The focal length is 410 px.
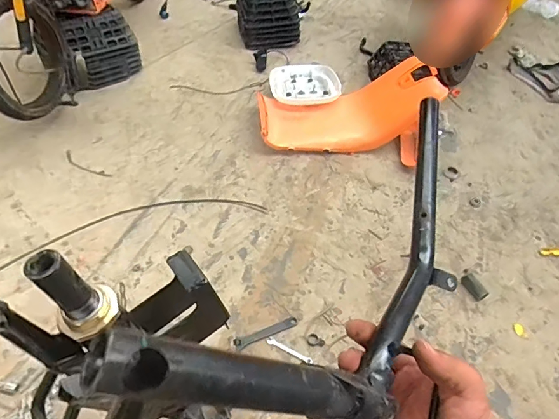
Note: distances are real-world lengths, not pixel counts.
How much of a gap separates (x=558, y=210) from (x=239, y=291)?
104.8 centimetres

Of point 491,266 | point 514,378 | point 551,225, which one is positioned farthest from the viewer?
point 551,225

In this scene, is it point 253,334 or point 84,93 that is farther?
point 84,93

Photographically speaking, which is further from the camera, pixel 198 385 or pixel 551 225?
pixel 551 225

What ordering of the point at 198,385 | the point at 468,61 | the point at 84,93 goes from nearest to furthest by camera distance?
the point at 198,385
the point at 84,93
the point at 468,61

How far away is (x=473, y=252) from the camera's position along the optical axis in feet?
3.796

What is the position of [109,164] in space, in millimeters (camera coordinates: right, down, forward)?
(-537, -144, 1349)

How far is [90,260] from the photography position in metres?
1.100

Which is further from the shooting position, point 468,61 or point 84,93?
point 468,61

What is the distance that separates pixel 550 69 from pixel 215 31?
158.1 centimetres

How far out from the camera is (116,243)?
1138mm

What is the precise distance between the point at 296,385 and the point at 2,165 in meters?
1.395

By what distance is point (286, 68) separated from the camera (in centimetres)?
173.7

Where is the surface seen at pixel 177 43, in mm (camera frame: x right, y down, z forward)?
(-454, -745, 1880)

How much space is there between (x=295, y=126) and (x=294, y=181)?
0.769 ft

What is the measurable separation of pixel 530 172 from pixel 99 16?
5.320 feet

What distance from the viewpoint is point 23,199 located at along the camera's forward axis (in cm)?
123.5

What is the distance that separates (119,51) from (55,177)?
591 millimetres

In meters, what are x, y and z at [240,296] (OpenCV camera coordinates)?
(-0.097, 0.219, 1.047)

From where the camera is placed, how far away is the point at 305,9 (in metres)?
2.072

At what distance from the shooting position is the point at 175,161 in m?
1.368

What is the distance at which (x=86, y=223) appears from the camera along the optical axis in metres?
1.182

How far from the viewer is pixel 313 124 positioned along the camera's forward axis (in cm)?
146.1
